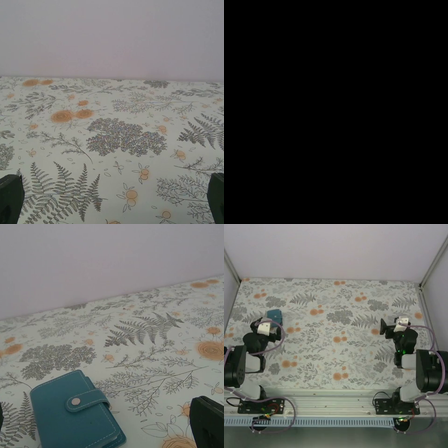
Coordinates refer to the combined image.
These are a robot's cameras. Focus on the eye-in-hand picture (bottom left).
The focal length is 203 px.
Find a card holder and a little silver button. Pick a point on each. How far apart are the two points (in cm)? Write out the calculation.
Card holder: at (78, 415), depth ≈ 20.8 cm
Little silver button: at (75, 401), depth ≈ 22.0 cm
Gap across the image ≈ 1.1 cm
Depth gap = 22.0 − 20.8 = 1.2 cm
Total distance = √(gap across the image² + depth gap²) = √(1.1² + 1.2²) = 1.6 cm
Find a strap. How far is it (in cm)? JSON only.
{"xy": [93, 397], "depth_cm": 22.2}
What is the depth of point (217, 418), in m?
0.074
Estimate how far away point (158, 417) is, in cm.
21.8
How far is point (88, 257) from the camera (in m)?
0.453
